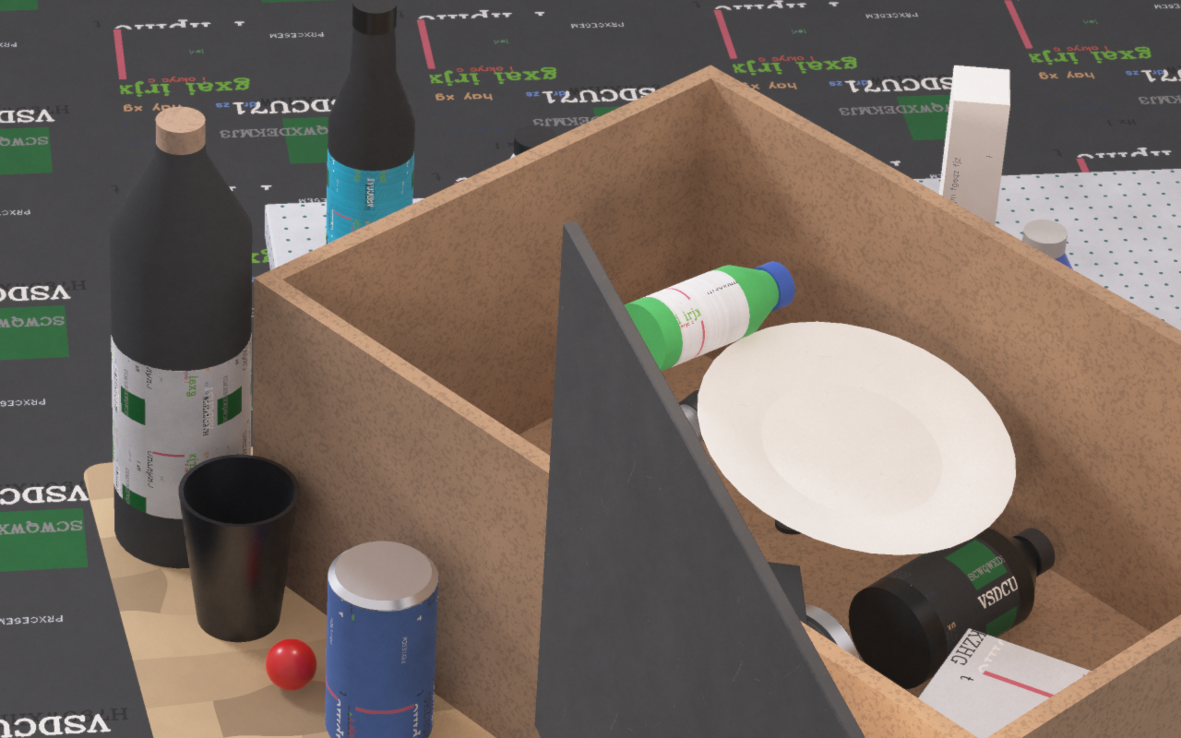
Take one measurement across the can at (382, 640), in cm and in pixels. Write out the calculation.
Real span: about 6.5 cm
Edges: (327, 639), (436, 641)
Span in the image = sqrt((436 - 327)^2 + (641 - 639)^2) = 109 px
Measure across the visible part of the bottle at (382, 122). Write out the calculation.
Real span: about 5.9 cm
Edges: (329, 121), (414, 123)
Span in the image = sqrt((414 - 329)^2 + (123 - 121)^2) = 85 px
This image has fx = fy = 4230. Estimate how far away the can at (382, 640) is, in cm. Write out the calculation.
Depth = focal length * real span / span in the image = 4230 * 6.5 / 109 = 252.2 cm
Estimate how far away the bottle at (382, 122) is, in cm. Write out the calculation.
Depth = focal length * real span / span in the image = 4230 * 5.9 / 85 = 293.6 cm
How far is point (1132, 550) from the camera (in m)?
2.690
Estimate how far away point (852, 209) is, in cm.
276.4
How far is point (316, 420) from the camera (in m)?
2.605
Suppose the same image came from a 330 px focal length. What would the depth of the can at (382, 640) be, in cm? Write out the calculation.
Depth = focal length * real span / span in the image = 330 * 6.5 / 109 = 19.7 cm
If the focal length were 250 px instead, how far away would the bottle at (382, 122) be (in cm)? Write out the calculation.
Depth = focal length * real span / span in the image = 250 * 5.9 / 85 = 17.4 cm
